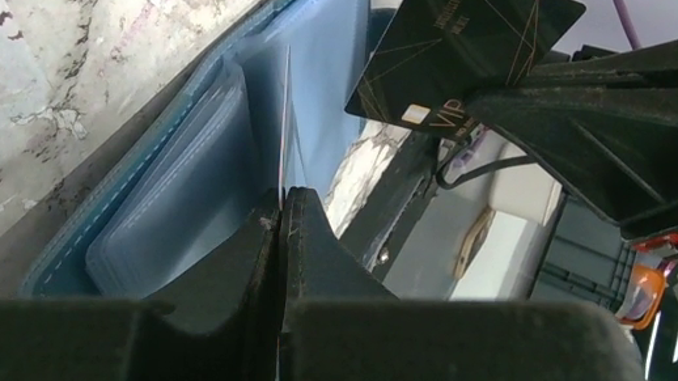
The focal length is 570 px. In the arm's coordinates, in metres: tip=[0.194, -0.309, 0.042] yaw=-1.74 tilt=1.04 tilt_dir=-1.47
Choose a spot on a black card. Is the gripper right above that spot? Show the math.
Black card: at (477, 26)
Spot straight below the gripper: (229, 175)
Offset right in the image ≈ 0.086 m
Offset up in the image ≈ 0.018 m
Image right, in the arm's axes = (cos(yaw), sin(yaw)) = (cos(-1.74), sin(-1.74)) = (-0.168, -0.986)
Image up, in the arm's axes = (-sin(yaw), cos(yaw)) = (0.986, -0.168)
Move = offset right × image right + offset up × image up = 0.086 × (-0.168, -0.986) + 0.018 × (0.986, -0.168) = (0.003, -0.088) m
Goal = tip + move = (0.194, -0.309) + (0.003, -0.088) = (0.197, -0.397) m
Length of the move = √(0.003² + (-0.088)²) = 0.088 m
Lined up (within 0.02 m)? 0.088 ≥ 0.02, so no
